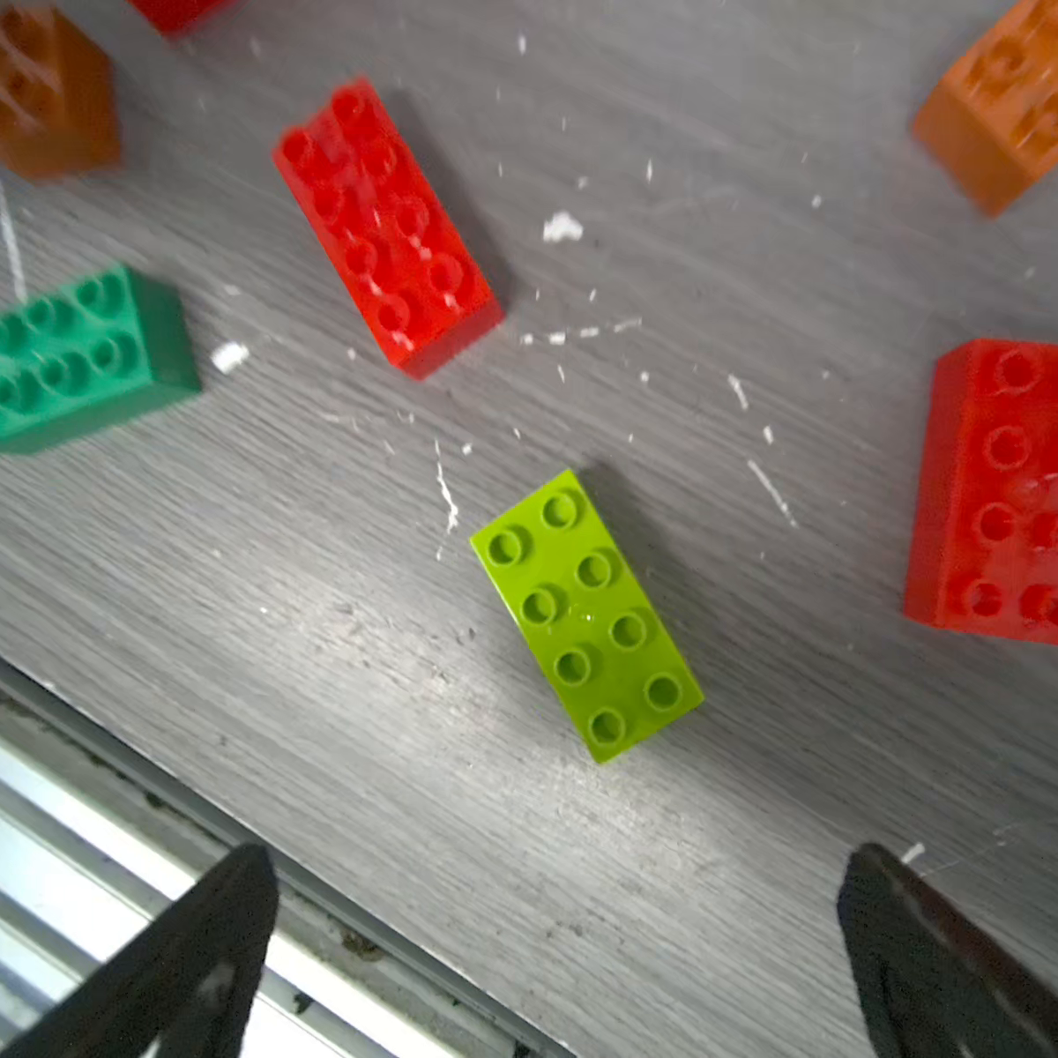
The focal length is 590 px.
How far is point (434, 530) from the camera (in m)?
0.174
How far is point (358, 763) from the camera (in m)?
0.180
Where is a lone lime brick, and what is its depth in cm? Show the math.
Location: (584, 614)
Edges: (518, 504), (654, 734)
Apparent span = √((654 - 518)² + (734 - 504)²) = 267 px
Physical span ≈ 6.3 cm
Depth = focal length × physical span / apparent span = 590 × 6.3 / 267 = 13.9 cm
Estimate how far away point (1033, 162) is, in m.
0.133
